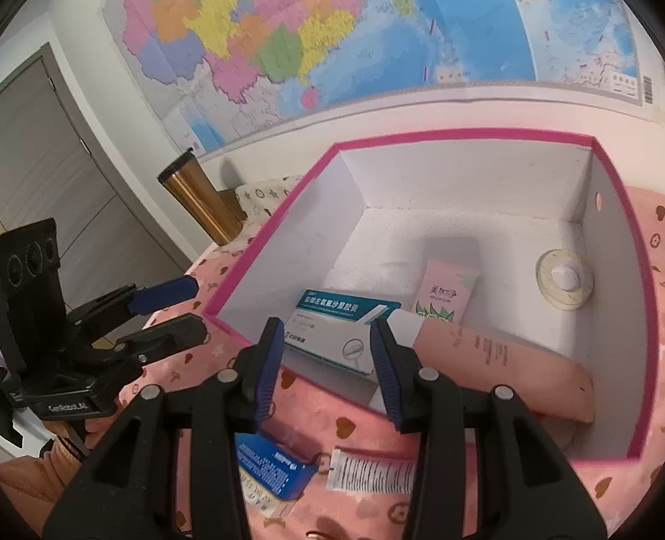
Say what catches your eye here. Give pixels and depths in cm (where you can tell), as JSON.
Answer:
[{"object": "teal-and-white medicine box", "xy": [336, 329], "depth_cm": 22.9}, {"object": "gold thermos", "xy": [199, 200], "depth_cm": 42.3}, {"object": "small white tube", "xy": [374, 470], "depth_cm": 14.6}, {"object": "pink tube", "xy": [498, 359], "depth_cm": 13.3}, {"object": "grey door", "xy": [44, 162]}, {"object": "blue box", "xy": [267, 466], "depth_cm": 16.2}]

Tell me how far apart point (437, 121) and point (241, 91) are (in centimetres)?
30.0

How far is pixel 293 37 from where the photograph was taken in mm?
220

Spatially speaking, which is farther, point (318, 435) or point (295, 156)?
point (295, 156)

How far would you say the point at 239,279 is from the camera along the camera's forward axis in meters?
0.215

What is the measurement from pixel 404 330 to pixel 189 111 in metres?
0.577

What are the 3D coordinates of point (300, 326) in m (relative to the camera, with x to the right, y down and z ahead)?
(-0.031, 0.056, 0.256)

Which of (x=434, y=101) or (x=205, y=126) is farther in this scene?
(x=205, y=126)

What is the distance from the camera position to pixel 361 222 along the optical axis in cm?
34.0

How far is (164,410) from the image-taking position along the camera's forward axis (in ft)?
0.200

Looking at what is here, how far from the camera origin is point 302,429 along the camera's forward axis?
0.201m

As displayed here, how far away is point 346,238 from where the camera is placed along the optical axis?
1.070 feet

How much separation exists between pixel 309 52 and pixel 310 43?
0.043ft

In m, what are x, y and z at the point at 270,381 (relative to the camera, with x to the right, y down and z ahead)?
(-0.022, 0.040, 0.086)

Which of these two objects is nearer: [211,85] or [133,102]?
[211,85]

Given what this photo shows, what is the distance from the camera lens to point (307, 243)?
0.275 m

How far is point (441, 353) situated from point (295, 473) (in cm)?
13.7

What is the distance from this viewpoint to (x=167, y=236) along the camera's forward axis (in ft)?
4.055
